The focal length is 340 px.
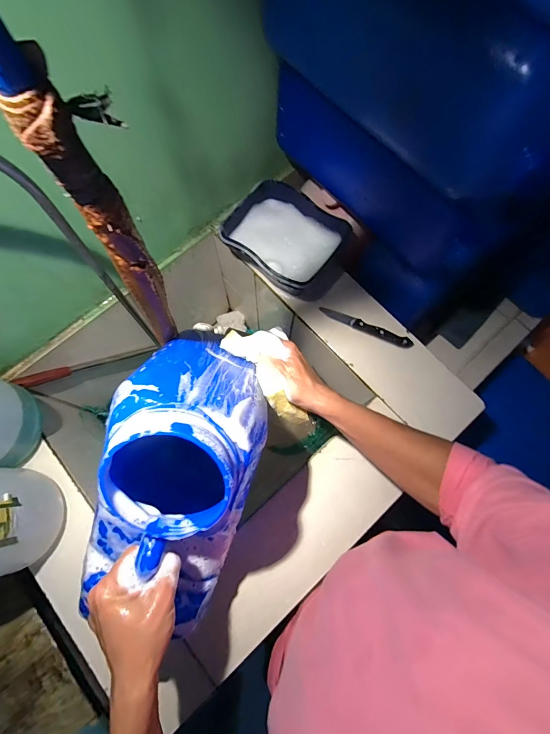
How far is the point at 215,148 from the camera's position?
61.3cm

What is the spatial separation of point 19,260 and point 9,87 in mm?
431

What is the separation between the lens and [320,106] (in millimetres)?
494

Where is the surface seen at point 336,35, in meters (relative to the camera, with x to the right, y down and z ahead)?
(0.073, -0.396, 0.425)

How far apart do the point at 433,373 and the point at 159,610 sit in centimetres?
55.1

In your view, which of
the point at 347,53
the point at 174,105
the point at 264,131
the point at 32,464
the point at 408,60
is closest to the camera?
the point at 408,60

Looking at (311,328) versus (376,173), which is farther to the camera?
(311,328)

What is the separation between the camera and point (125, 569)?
31.8 cm

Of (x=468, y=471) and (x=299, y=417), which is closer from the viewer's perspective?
(x=468, y=471)

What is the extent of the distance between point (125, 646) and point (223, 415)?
21.6 centimetres

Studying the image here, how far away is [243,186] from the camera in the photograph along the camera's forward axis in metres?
0.70

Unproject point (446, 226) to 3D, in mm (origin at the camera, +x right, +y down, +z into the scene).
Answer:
(239, -196, 492)

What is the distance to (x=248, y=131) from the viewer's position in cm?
63.1

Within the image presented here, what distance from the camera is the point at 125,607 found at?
299 millimetres

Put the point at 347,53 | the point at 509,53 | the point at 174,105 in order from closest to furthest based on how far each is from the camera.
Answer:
the point at 509,53 → the point at 347,53 → the point at 174,105

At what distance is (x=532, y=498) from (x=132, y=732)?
1.266 feet

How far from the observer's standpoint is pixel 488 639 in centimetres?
20.3

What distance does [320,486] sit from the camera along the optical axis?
57.0 cm

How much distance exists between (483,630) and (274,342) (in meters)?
0.34

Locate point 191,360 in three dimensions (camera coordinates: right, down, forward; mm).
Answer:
(-102, -7, 412)

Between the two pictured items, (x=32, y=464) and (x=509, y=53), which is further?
(x=32, y=464)

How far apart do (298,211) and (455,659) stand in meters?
0.65

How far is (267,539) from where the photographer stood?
540 millimetres
